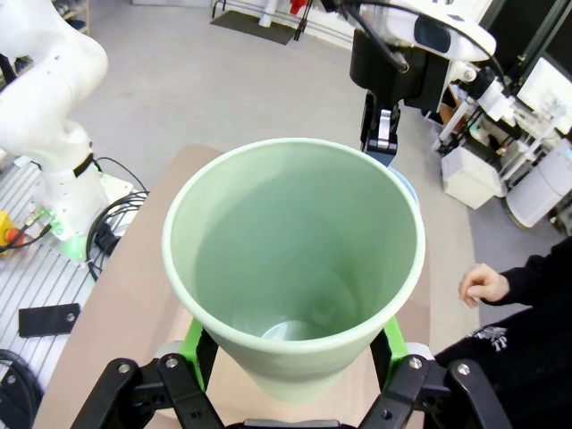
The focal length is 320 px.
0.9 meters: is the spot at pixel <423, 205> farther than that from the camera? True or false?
true
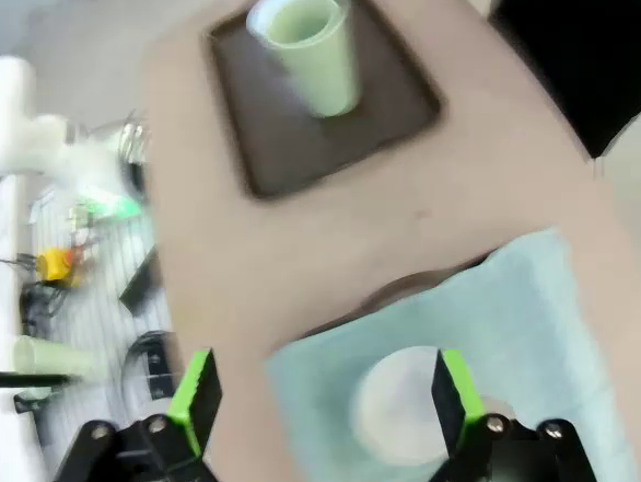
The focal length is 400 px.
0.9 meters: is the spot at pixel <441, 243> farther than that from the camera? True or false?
false
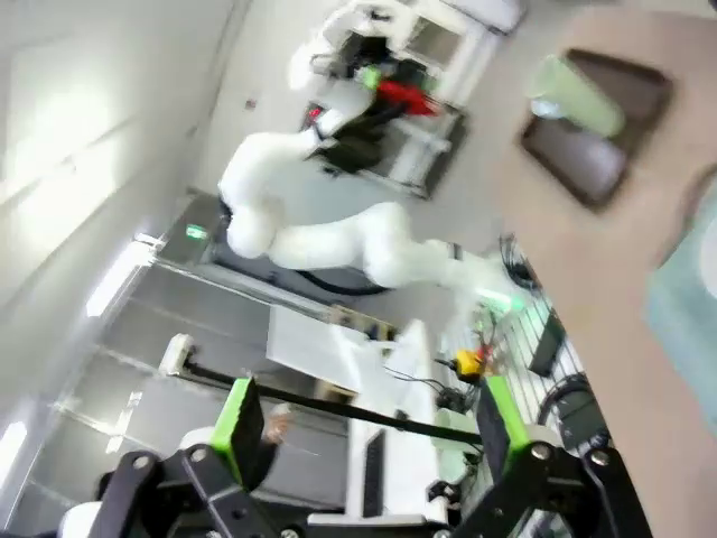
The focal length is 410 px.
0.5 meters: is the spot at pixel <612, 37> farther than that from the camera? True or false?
true
